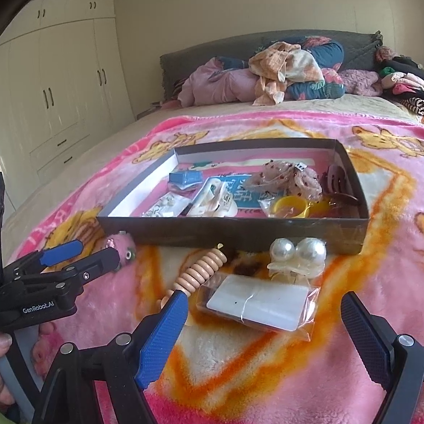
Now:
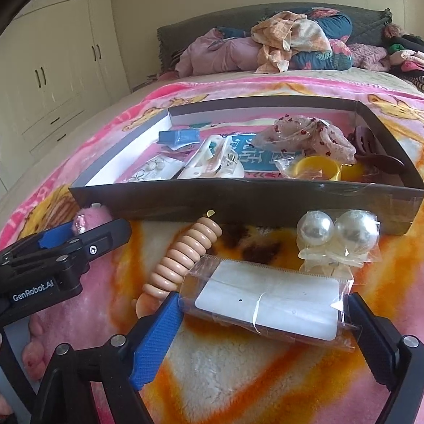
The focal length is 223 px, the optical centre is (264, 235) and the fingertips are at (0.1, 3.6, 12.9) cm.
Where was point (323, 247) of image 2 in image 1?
[285, 262]
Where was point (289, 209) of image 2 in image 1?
[269, 238]
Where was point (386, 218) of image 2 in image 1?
[340, 242]
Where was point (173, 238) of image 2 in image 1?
[185, 259]
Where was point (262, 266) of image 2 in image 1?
[248, 278]
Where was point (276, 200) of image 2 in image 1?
[258, 232]
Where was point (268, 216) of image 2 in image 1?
[254, 243]
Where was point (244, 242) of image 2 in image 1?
[235, 261]
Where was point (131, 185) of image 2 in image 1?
[149, 219]
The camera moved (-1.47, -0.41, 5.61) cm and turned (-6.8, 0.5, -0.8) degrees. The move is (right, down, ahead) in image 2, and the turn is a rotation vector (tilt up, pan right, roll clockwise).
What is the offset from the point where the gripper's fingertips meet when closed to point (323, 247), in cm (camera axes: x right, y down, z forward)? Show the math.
Same point in image 1: (285, 262)
Lens distortion: small
Corrected for the turn = (285, 262) rotated by (6.8, -0.5, 0.8) degrees = (283, 236)
Parallax in x = 283 − 323 = -40 px
Pixels from centre = 283 − 264 = 19 px
Depth = (focal length × move right − pixels from centre × move ahead) ÷ parallax = (223 × (-1.47) − 19 × 5.61) ÷ (-40) = (-327.81 − 106.59) ÷ (-40) = -434.4 ÷ (-40) = 10.9 cm
Right of the camera = (x − centre x) × depth ÷ focal length = (323 − 264) × 10.9 ÷ 223 = 2.9 cm
Down from the camera = (y − centre y) × depth ÷ focal length = (247 − 235) × 10.9 ÷ 223 = 0.6 cm
Offset = (right, down, depth) − fingertips = (2.9, 0.6, 10.9) − (0.1, 3.6, 12.9) = (2.8, -3.0, -2.0) cm
Between the fingers? no
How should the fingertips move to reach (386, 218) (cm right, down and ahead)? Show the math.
Same point in image 1: (340, 242)
Lens distortion: too large to triangulate
Estimated depth ≈ 12.6 cm
Right of the camera ≈ 7.8 cm
Down from the camera ≈ -1.1 cm
Offset = (right, down, depth) − fingertips = (7.8, -1.1, 12.6) − (0.1, 3.6, 12.9) = (7.7, -4.7, -0.3) cm
Between the fingers? no
